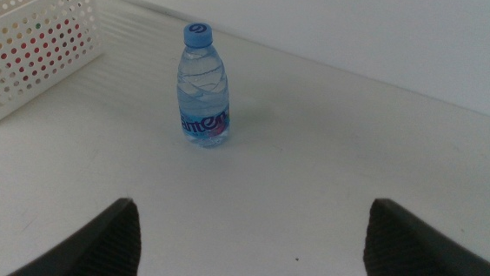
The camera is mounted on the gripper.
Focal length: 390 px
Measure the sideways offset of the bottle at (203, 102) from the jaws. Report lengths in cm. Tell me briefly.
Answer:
For the bottle at (203, 102): 4.4 cm to the left.
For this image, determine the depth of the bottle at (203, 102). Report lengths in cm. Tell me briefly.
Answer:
Somewhere near 47.0 cm.
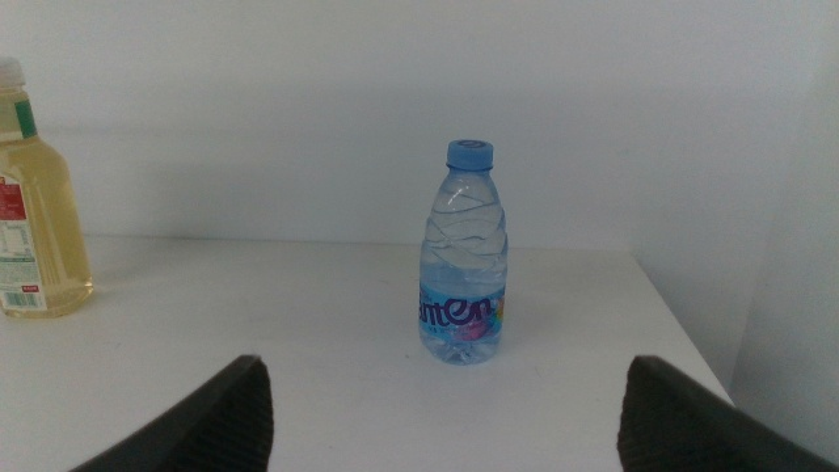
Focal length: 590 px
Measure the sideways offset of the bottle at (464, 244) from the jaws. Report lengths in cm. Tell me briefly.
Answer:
For the bottle at (464, 244): 2.4 cm to the right.
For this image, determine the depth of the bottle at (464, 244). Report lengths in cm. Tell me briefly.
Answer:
Somewhere near 42.8 cm.
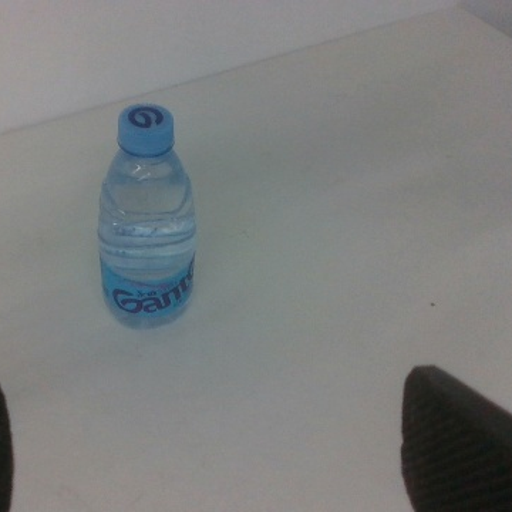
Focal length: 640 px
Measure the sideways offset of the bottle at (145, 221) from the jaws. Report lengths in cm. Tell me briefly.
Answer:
For the bottle at (145, 221): 3.1 cm to the left.
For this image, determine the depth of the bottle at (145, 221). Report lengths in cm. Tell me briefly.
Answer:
Somewhere near 38.9 cm.
